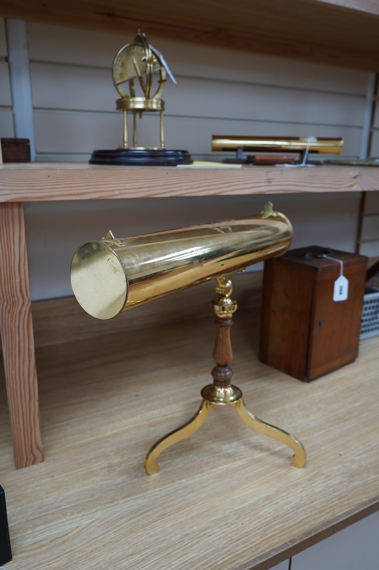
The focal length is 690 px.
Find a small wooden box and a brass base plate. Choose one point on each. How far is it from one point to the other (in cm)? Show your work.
Small wooden box: pixel (310, 312), depth ≈ 128.0 cm
Brass base plate: pixel (221, 394), depth ≈ 102.5 cm
Gap in the image plane ≈ 20.9 cm
Depth gap = 128.0 - 102.5 = 25.5 cm
Total distance = √(gap in the image plane² + depth gap²) = √(20.9² + 25.5²) = 33.0 cm
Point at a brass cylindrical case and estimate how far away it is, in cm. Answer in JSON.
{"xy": [171, 261], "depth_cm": 86.7}
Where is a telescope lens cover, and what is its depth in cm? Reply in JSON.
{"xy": [99, 280], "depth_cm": 82.5}
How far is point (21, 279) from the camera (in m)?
0.986
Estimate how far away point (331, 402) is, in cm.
124.3
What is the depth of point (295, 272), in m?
1.304
